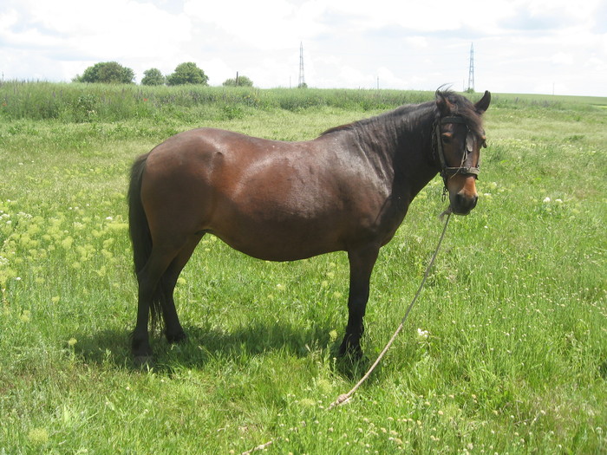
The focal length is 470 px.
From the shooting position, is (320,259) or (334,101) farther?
(334,101)

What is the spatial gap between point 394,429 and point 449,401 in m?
0.57

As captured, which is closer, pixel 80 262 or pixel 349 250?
pixel 349 250

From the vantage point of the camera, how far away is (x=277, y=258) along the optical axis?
4102 mm

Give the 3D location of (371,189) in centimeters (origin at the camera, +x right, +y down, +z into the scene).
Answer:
(57, -32, 393)

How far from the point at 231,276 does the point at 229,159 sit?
1946 millimetres

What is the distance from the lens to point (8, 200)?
7207mm

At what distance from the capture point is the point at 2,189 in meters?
8.55

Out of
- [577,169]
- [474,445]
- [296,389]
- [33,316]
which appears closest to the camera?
[474,445]

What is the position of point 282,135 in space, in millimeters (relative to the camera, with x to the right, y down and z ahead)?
(-767, -3320, 17078)

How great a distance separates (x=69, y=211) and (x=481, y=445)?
681 centimetres

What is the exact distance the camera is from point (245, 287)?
17.1ft

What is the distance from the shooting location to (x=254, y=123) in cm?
2248

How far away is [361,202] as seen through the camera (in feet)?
12.8

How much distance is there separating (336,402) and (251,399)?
62 cm

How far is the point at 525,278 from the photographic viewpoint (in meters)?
5.24

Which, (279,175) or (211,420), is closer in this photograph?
(211,420)

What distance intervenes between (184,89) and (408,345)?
26638 millimetres

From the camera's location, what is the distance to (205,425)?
3154mm

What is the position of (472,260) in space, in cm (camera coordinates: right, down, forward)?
(204, 40, 571)

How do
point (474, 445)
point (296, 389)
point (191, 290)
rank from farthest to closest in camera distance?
point (191, 290) > point (296, 389) > point (474, 445)

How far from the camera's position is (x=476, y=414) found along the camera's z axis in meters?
3.30

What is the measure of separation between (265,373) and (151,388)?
2.85ft
